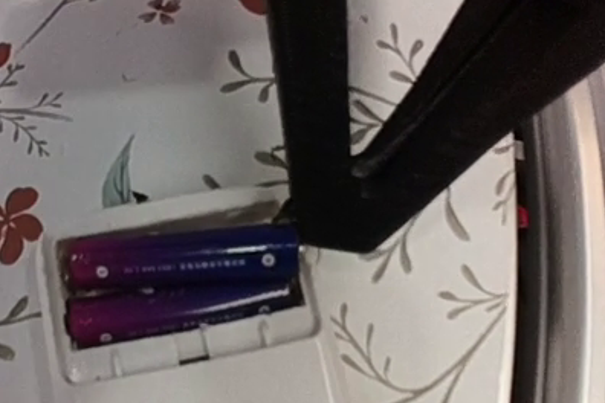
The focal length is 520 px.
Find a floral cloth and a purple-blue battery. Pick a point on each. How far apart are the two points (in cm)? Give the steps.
Floral cloth: at (2, 49), depth ≈ 12.6 cm
Purple-blue battery: at (260, 252), depth ≈ 9.3 cm
Gap in the image plane ≈ 8.5 cm
Depth gap = 12.6 − 9.3 = 3.3 cm
Straight-line distance = √(gap in the image plane² + depth gap²) = √(8.5² + 3.3²) = 9.1 cm
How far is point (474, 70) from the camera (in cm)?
7.1
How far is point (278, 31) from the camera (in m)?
0.06
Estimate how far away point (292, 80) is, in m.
0.07
